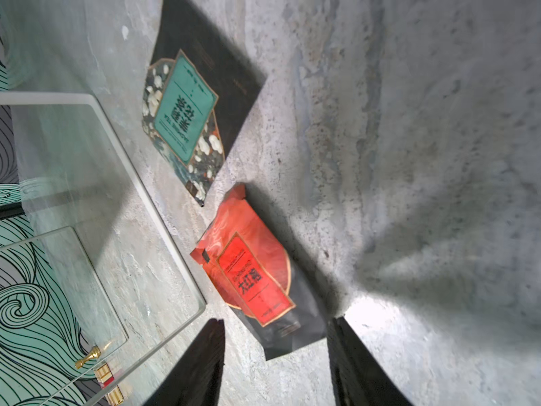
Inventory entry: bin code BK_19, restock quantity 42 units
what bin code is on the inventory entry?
BK_19

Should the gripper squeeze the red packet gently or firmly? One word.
Gently

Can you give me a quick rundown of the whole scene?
Two packets with printed labels are lying on a mottled grey surface, and dark gripper fingertips are next to one of them. A clear container with a pale rim is on the left, and a wavy swirl pattern in green and black shows through and around it.

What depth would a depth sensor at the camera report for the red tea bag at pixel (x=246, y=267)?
12.6 centimeters

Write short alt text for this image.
Two small printed packets lie on a grey stone-look surface beside a clear container, with dark gripper fingers at the bottom edge.

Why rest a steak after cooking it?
So it keeps more of its juices

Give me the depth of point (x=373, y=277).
9.5 centimeters

